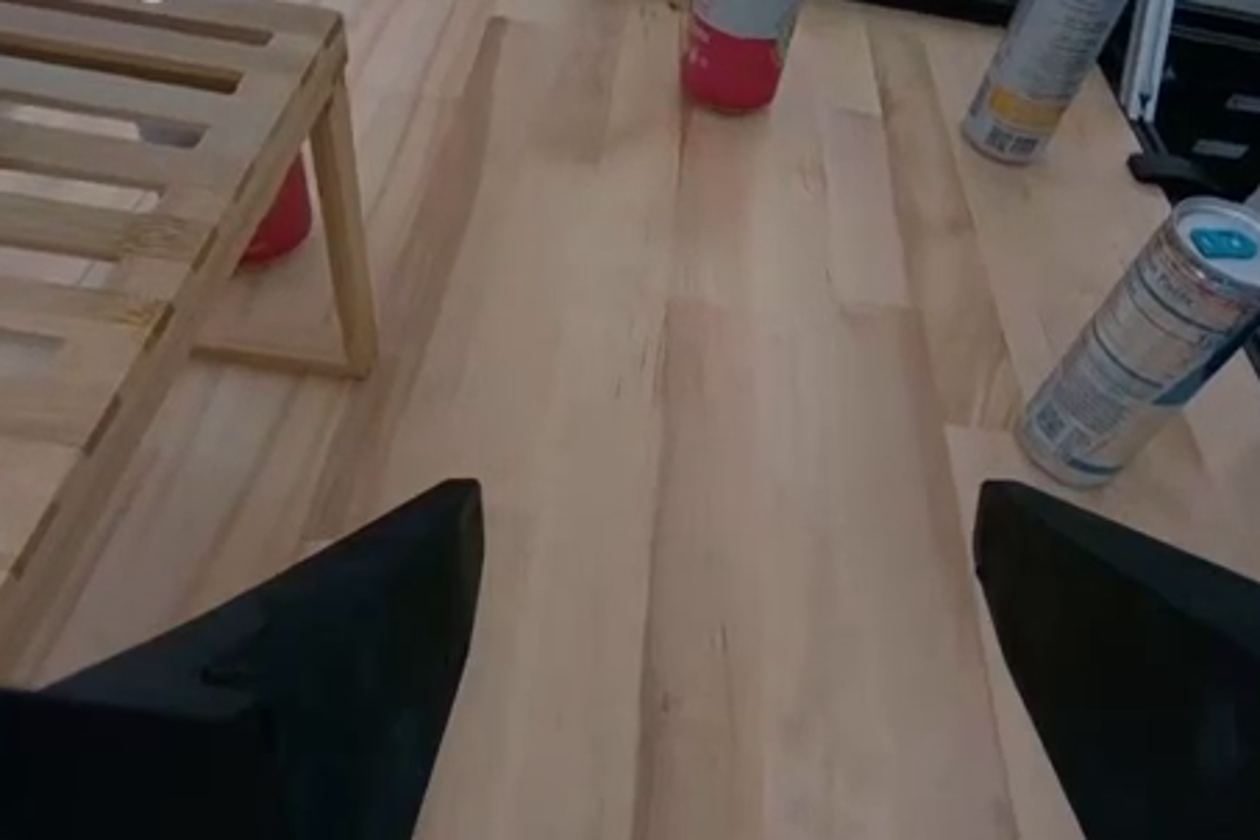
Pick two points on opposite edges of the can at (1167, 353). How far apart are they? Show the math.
True size: about 5.1 cm
Endpoints: (1105, 301), (1203, 383)
Size in pixels = sqrt((1203 - 1105)^2 + (383 - 301)^2) = 128 px
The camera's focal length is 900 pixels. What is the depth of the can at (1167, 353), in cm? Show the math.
Distance from the camera = focal length * true size / size in pixels = 900 * 5.1 / 128 = 35.9 cm
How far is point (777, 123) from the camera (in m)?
0.602
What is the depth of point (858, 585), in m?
0.379
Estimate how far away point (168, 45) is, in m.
0.267
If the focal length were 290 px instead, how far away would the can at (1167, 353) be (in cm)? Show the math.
Distance from the camera = focal length * true size / size in pixels = 290 * 5.1 / 128 = 11.6 cm
